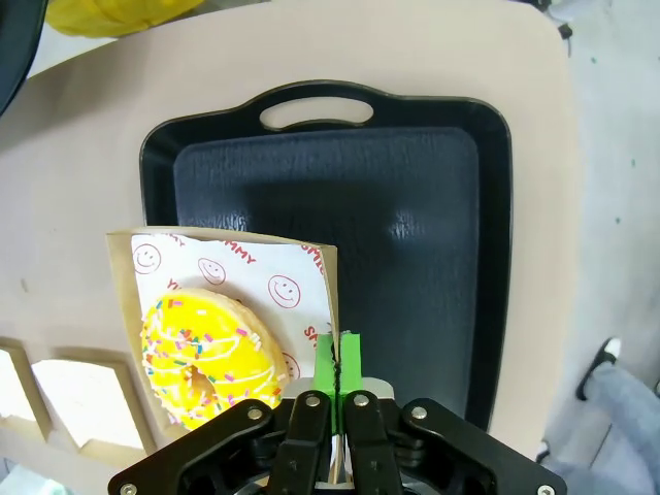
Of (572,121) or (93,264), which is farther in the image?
(93,264)

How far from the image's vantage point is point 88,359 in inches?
13.74

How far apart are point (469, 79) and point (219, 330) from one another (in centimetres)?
26.0

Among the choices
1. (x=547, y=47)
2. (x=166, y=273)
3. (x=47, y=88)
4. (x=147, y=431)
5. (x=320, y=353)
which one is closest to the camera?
(x=320, y=353)

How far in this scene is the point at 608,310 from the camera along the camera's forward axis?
3.895ft

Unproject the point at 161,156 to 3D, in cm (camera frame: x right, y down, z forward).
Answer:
(-14.0, -8.2, 27.8)

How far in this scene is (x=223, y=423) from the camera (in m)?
0.092

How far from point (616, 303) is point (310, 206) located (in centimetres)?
147.4

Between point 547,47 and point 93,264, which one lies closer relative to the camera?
point 547,47

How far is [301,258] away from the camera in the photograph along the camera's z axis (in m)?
0.152

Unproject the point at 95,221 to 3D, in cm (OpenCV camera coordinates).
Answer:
(-22.9, -3.4, 31.3)

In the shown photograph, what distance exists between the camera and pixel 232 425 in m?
0.091

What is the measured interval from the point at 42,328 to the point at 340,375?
0.420 meters

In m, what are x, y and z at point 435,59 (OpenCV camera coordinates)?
(0.084, -0.157, 0.263)

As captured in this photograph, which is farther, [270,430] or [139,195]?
[139,195]

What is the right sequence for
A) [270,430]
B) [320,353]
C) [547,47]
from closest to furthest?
1. [270,430]
2. [320,353]
3. [547,47]

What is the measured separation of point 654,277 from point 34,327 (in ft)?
6.219

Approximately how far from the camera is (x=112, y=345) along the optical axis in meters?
0.341

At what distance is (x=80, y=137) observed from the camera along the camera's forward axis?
0.295 meters

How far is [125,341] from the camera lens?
0.339 meters

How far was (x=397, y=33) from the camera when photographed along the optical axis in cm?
26.0

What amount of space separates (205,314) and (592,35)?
155.6 cm

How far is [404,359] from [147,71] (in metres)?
0.345
